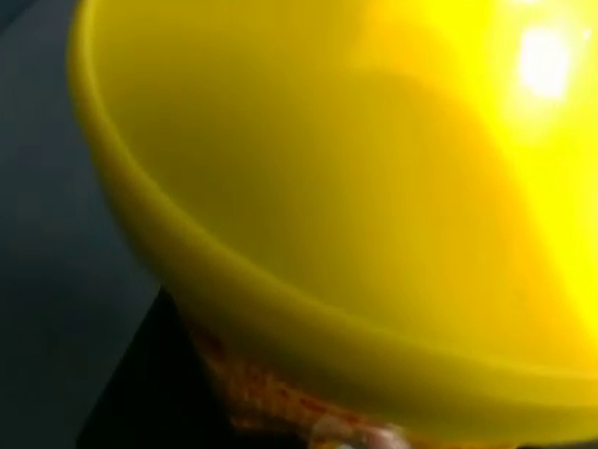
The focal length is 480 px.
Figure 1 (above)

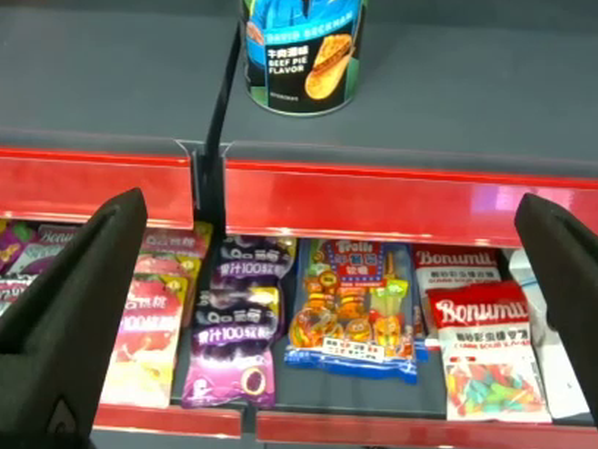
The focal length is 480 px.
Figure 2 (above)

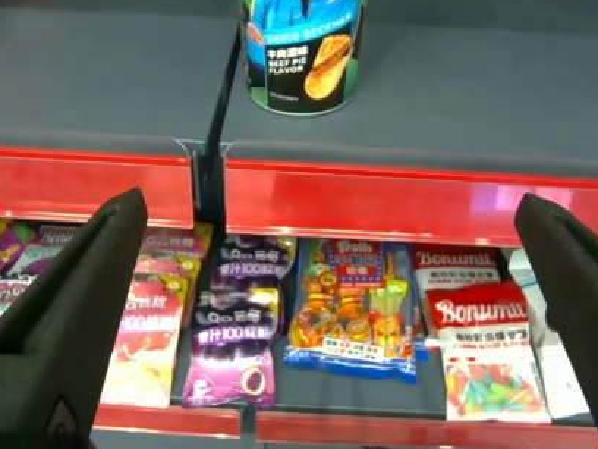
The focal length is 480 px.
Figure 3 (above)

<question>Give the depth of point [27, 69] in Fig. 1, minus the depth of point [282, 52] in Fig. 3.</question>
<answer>5.6 centimetres</answer>
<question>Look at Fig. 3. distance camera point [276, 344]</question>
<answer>Roughly 59.9 centimetres</answer>
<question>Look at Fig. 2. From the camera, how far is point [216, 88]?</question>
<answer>Roughly 27.9 centimetres</answer>
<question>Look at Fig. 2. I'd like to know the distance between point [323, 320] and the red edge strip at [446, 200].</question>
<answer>Roughly 37.9 centimetres</answer>
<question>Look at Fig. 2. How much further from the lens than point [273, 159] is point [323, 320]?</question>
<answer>Roughly 35.2 centimetres</answer>
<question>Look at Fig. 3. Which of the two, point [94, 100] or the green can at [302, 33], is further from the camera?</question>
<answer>Point [94, 100]</answer>
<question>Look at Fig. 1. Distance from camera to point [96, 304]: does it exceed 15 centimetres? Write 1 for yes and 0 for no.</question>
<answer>1</answer>
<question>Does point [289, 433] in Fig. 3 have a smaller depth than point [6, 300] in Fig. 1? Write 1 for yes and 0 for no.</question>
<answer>0</answer>
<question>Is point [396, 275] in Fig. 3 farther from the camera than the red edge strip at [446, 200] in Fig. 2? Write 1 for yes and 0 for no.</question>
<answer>1</answer>
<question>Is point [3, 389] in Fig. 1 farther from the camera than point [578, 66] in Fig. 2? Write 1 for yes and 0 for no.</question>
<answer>0</answer>
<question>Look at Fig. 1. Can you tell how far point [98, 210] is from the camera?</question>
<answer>Roughly 25.4 centimetres</answer>
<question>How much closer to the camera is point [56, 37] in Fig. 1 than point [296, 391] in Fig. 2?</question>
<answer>25.7 centimetres</answer>
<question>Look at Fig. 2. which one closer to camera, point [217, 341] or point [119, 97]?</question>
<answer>Point [119, 97]</answer>
